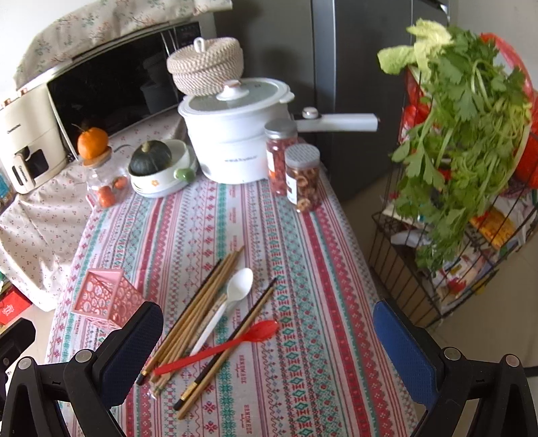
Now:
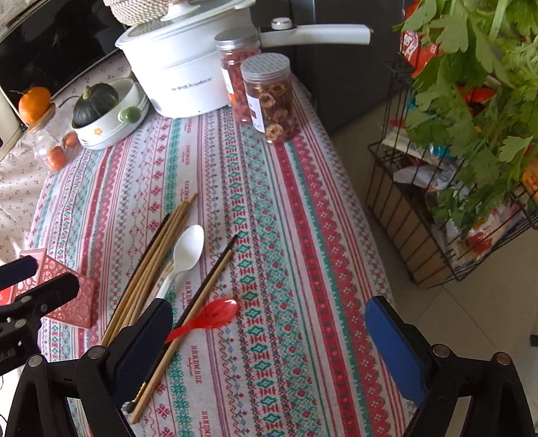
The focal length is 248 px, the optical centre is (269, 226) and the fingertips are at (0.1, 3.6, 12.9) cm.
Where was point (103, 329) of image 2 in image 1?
[160, 342]
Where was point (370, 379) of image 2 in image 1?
[372, 377]
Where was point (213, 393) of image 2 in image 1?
[255, 390]
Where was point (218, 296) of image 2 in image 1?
[261, 319]
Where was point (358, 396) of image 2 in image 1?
[365, 389]
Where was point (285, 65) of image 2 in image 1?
[317, 156]
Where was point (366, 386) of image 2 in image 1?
[370, 382]
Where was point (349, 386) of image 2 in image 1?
[358, 381]
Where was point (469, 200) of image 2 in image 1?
[436, 250]
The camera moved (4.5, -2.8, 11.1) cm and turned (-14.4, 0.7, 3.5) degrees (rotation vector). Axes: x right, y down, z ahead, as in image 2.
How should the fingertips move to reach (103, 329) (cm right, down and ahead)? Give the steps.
Match in image 1: (160, 342)
Lens distortion: too large to triangulate
Depth ≈ 24.2 cm
Right of the camera ≈ -21.1 cm
Down from the camera ≈ 13.2 cm
Offset = (right, down, depth) − fingertips = (-21.1, 13.2, 24.2) − (0.1, 3.6, 12.9) = (-21.2, 9.6, 11.3) cm
Would closing now pinch that exact spot? no
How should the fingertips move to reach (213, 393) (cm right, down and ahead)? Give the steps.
Match in image 1: (255, 390)
Lens distortion: large, but it mostly cancels out here
Corrected for the turn = (255, 390) rotated by (14.4, -0.7, -3.5) degrees = (261, 312)
Shift in y = 312 − 393 = -81 px
Pixels from centre = 312 − 226 = 86 px
Depth = (focal length × move down − pixels from centre × move ahead) / shift = (248 × (-2.8) − 86 × 11.1) / (-81) = (-694.4 − 954.6) / (-81) = -1649 / (-81) = 20.4 cm
Right of the camera ≈ -5.7 cm
Down from the camera ≈ 16.9 cm
Offset = (right, down, depth) − fingertips = (-5.7, 16.9, 20.4) − (0.1, 3.6, 12.9) = (-5.8, 13.3, 7.5) cm
Would closing now pinch that exact spot? no
